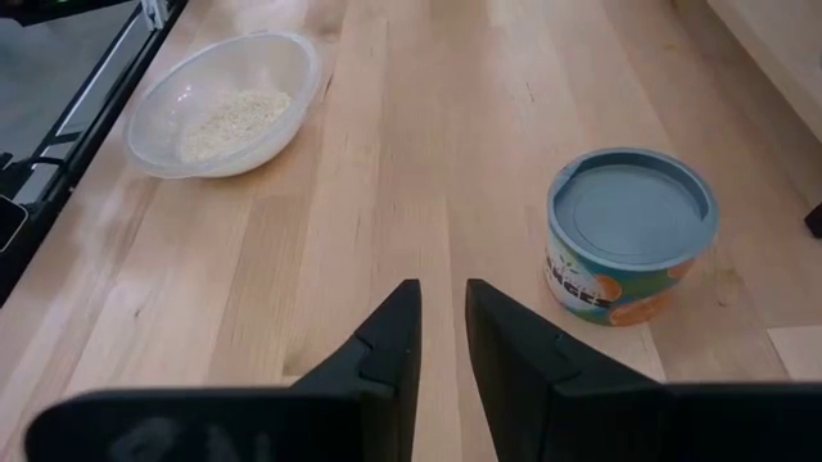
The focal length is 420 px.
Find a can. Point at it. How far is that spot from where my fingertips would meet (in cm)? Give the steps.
Where the fingertips would meet: at (451, 303), depth ≈ 10.9 cm
Can: at (632, 203), depth ≈ 18.3 cm
Ahead = object depth - fingertip depth = 18.3 - 10.9 = 7.4 cm
Right of the fingertips ≈ 8.7 cm
Down from the fingertips ≈ -3.1 cm
Distance = sqrt(ahead^2 + right^2 + down^2) = sqrt(7.4^2 + 8.7^2 + (-3.1)^2) = 11.8 cm
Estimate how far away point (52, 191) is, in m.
0.355
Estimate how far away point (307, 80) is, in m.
0.301
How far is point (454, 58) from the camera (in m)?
0.349
